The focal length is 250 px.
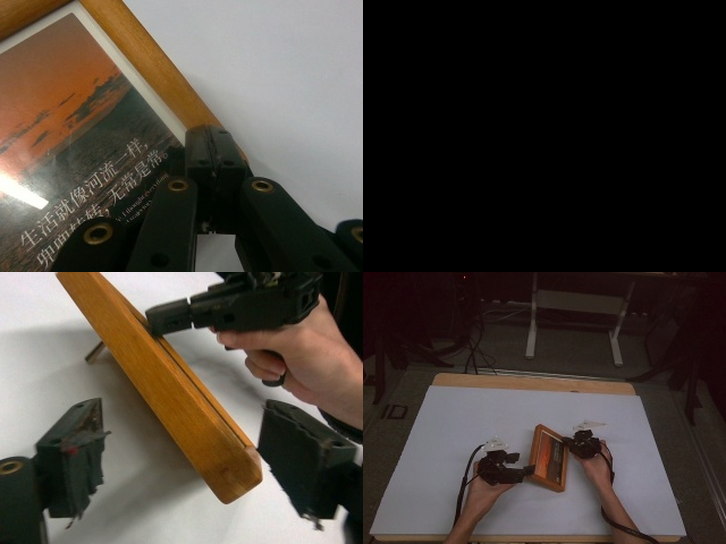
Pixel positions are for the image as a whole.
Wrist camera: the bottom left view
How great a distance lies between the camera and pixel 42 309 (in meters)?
0.222

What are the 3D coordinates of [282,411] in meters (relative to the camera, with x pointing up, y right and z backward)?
(-0.001, 0.037, -0.094)

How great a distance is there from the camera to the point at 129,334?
0.415ft

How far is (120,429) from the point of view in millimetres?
188

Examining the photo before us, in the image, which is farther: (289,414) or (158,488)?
(158,488)

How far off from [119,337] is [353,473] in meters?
0.113

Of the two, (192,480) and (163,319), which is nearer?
(192,480)

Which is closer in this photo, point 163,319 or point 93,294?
point 93,294

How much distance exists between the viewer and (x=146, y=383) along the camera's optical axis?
0.395 feet

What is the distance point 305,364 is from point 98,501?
0.632ft

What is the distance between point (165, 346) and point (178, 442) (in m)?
0.137

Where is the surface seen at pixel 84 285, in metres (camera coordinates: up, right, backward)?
(0.066, -0.052, -0.128)

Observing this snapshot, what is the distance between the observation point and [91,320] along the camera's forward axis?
0.128 m

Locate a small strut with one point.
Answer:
(94, 353)

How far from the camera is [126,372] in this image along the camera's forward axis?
0.124 meters

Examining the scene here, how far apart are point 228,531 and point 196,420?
10.9 cm

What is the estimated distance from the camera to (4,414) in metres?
0.152

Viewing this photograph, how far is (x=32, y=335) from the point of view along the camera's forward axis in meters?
0.200
